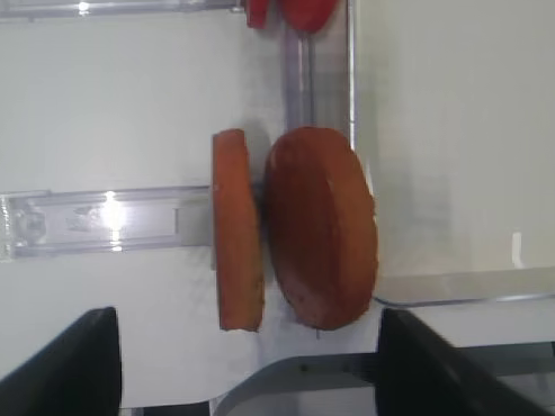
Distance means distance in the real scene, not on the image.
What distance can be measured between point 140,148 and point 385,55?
144 mm

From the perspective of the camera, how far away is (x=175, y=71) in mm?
296

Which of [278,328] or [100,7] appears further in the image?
[278,328]

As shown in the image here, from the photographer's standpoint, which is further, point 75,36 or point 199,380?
point 199,380

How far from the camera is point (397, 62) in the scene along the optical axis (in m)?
0.307

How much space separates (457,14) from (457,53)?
2.1cm

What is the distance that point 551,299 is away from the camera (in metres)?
0.335

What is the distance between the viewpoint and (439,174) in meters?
0.319

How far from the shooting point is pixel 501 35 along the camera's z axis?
31.0 cm

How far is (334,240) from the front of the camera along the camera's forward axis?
222 mm

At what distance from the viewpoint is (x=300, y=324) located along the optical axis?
1.060ft

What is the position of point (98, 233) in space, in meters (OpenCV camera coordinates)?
(-0.100, 0.014, 0.302)

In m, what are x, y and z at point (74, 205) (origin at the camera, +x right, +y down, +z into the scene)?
(-0.112, -0.002, 0.299)

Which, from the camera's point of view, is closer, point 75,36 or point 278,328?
point 75,36

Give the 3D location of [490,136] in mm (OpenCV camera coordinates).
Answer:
(119, -40, 318)

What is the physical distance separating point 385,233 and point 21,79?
0.217 metres

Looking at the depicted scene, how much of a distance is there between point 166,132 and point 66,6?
83 mm

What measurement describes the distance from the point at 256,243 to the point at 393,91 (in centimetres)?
14.3

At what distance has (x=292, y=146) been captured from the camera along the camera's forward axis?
249 millimetres

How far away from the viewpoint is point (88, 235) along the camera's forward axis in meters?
0.302

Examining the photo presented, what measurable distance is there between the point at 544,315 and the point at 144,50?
0.275 metres
